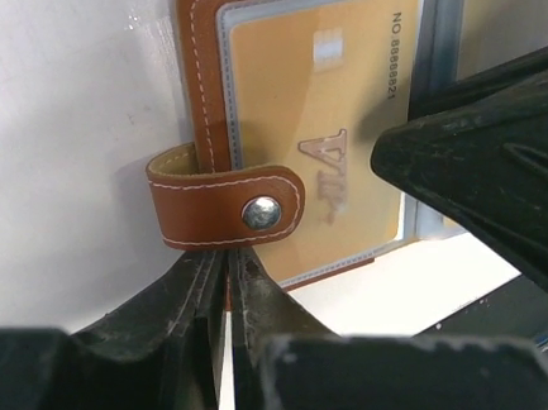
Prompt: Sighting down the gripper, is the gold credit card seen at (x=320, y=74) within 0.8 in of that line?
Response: No.

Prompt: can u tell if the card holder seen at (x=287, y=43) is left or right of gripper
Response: right

